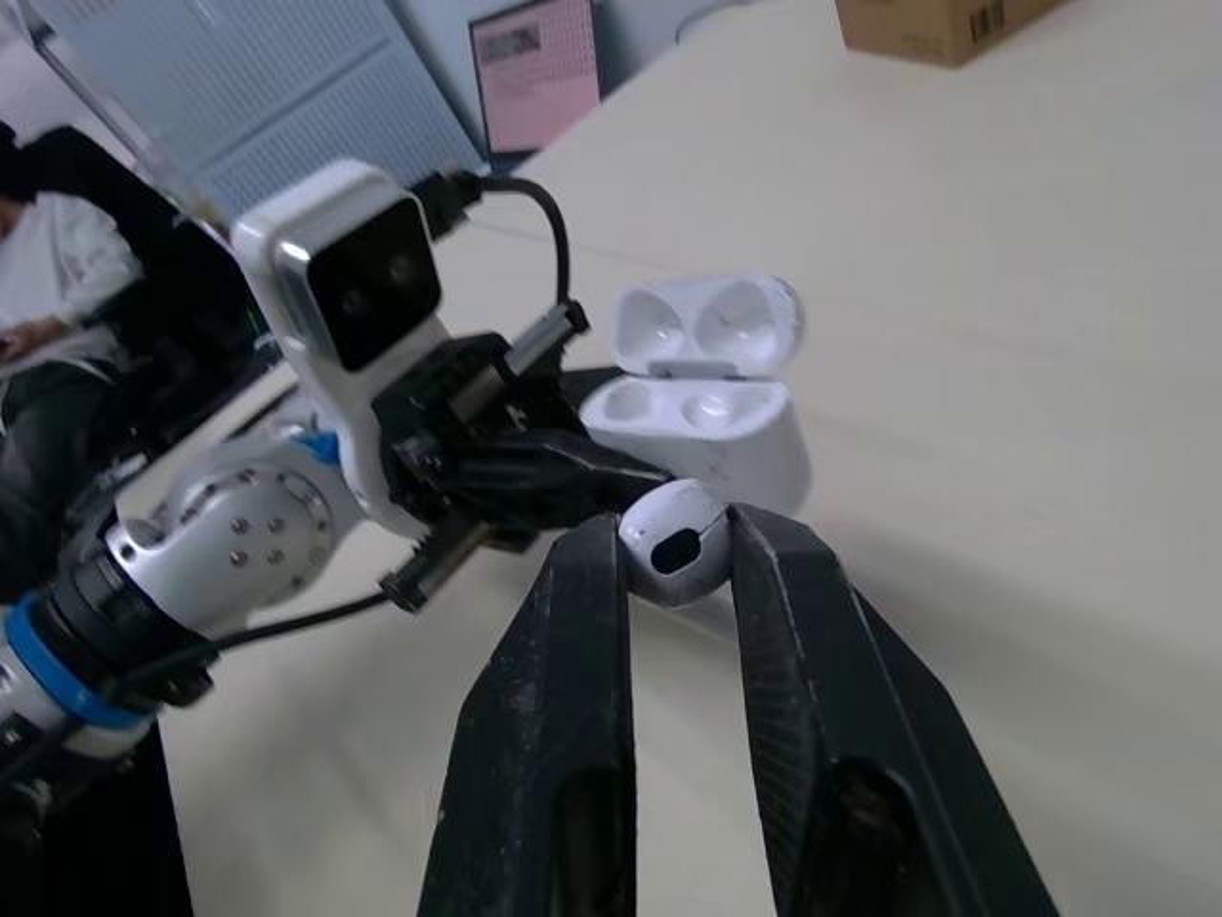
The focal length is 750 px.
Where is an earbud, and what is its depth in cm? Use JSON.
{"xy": [676, 530], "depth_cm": 9.8}
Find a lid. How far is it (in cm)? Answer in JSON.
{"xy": [736, 323], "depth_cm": 14.9}
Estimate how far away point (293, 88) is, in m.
1.228
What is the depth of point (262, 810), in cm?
31.3
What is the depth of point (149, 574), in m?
0.247
